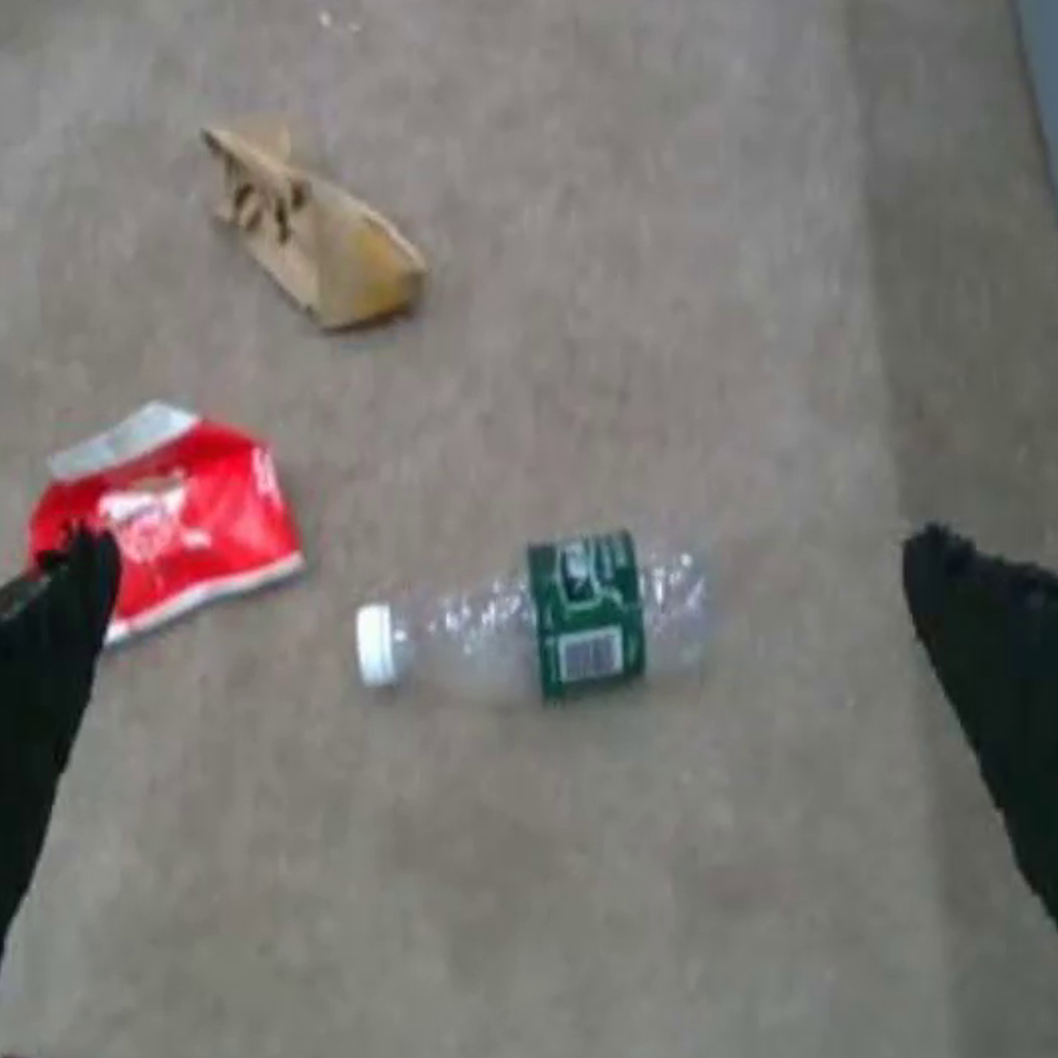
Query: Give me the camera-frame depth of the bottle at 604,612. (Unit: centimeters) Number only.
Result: 47.5
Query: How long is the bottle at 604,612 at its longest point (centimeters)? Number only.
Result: 17.8
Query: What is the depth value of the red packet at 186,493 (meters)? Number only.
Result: 0.554
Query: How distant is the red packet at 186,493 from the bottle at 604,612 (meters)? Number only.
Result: 0.243
